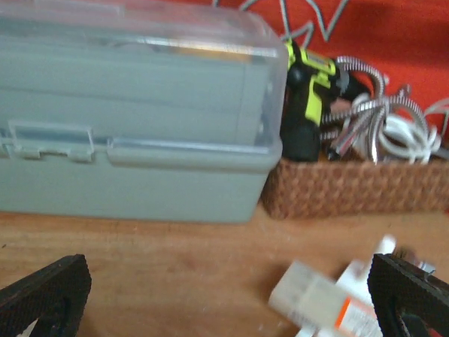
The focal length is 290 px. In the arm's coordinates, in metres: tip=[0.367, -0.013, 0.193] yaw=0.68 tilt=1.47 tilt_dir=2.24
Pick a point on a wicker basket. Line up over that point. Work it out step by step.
Wicker basket: pixel (319, 189)
Spot straight below the gripper: below the image
Offset right in the image ≈ 0.120 m
Offset up in the image ≈ 0.221 m
Image right, in the arm's axes = (cos(yaw), sin(yaw)) = (cos(0.68), sin(0.68)) = (0.778, 0.629)
Image up, in the arm's axes = (-sin(yaw), cos(yaw)) = (-0.629, 0.778)
Move = offset right × image right + offset up × image up = 0.120 × (0.778, 0.629) + 0.221 × (-0.629, 0.778) = (-0.046, 0.247) m
New position = tip + move = (0.367, -0.013) + (-0.046, 0.247) = (0.321, 0.234) m
Length of the move = √((-0.046)² + 0.247²) = 0.251 m
Lined up to begin with (within 0.02 m)? 0.251 ≥ 0.02, so no
